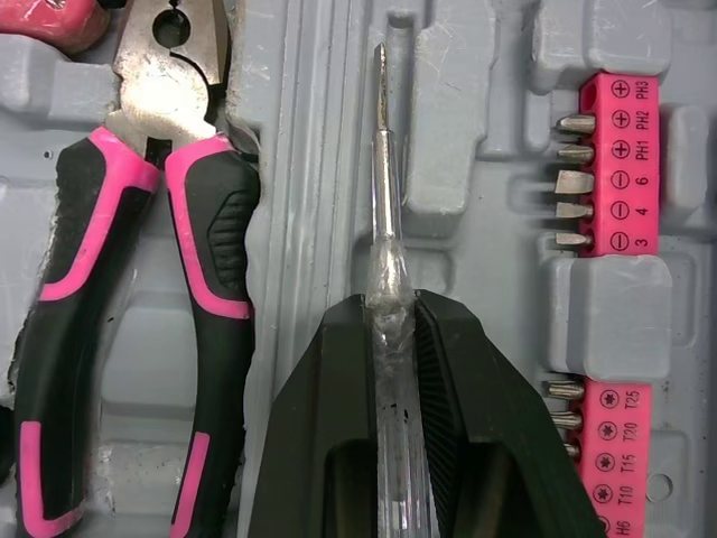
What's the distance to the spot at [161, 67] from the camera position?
Approximately 10.9 centimetres
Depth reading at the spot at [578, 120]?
Approximately 11.1 centimetres
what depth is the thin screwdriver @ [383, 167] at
Approximately 10.7 centimetres
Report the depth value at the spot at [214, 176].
Approximately 10.5 centimetres
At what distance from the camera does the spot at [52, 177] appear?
Approximately 11.7 centimetres
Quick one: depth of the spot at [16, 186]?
Approximately 11.3 centimetres
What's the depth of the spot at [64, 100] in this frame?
Approximately 11.4 centimetres
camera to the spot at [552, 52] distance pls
Approximately 11.0 centimetres
